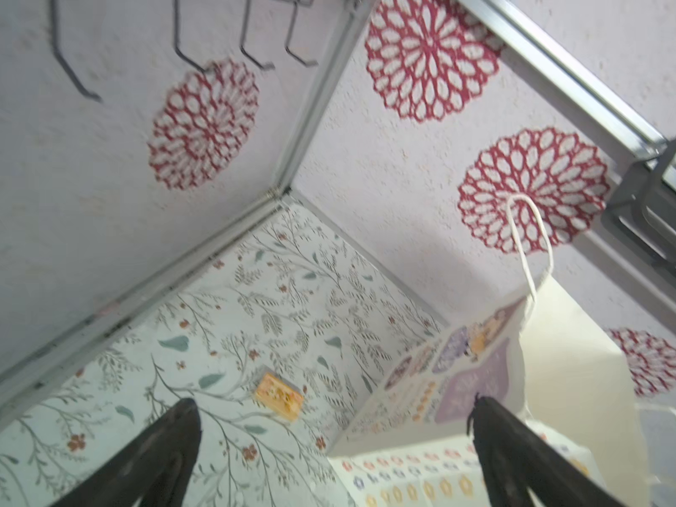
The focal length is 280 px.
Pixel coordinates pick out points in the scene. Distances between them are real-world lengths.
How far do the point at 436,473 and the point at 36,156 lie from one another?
16.19 inches

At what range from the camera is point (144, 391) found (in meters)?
0.32

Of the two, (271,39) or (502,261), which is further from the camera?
(502,261)

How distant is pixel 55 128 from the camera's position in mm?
212

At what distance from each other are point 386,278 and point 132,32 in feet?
1.71

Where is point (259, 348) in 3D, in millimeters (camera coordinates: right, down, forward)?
(-112, 126, 405)

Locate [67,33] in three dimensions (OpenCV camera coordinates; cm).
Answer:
(-17.3, -13.3, 18.2)

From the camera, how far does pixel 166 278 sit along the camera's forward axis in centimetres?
41.6

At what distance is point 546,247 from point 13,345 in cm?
74.1

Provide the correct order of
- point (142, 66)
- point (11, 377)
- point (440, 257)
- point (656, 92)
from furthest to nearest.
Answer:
point (440, 257)
point (656, 92)
point (11, 377)
point (142, 66)

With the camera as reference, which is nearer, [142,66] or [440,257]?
[142,66]

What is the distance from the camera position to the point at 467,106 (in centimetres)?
44.9

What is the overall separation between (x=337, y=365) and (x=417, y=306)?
0.24m

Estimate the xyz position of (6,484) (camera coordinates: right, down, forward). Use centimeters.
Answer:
(-27.6, 18.1, 23.9)

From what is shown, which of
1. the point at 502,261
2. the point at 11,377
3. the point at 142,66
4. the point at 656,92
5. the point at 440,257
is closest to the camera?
the point at 142,66

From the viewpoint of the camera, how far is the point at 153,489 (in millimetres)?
76

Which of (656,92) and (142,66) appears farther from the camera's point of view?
(656,92)

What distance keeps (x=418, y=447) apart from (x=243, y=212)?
466 millimetres

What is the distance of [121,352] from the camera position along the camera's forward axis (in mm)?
329

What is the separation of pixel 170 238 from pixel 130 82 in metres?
0.24

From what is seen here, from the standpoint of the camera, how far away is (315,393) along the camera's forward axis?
16.05 inches

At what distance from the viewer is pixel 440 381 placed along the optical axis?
0.31 metres

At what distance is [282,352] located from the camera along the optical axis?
419 mm
